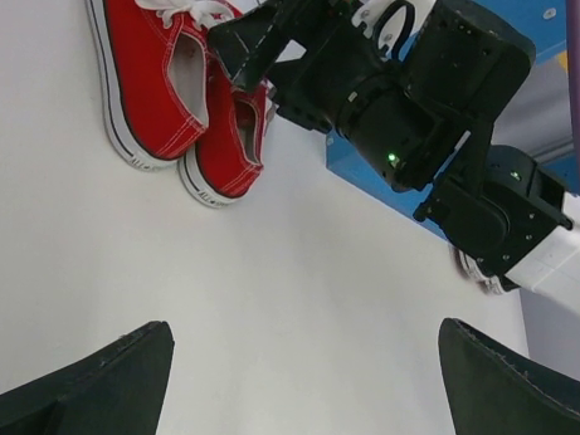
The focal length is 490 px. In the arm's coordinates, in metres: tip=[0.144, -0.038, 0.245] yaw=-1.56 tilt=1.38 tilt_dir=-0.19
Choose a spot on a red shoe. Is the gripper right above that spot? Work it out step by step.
Red shoe: pixel (150, 23)
Spot straight below the gripper: (35, 411)
Error right in the image ≈ 0.003 m
Error up in the image ≈ 0.299 m
Image right, in the arm's axes = (cos(yaw), sin(yaw)) = (cos(-1.56), sin(-1.56)) = (0.011, -1.000)
Image up, in the arm's axes = (-sin(yaw), cos(yaw)) = (1.000, 0.011)
Move = error right × image right + error up × image up = 0.003 × (0.011, -1.000) + 0.299 × (1.000, 0.011) = (0.299, 0.000) m
New position = tip + move = (0.144, -0.038) + (0.299, 0.000) = (0.443, -0.038) m
Distance to move = √(0.299² + 0.000²) = 0.299 m
Lined up (within 0.02 m)? 0.299 ≥ 0.02, so no
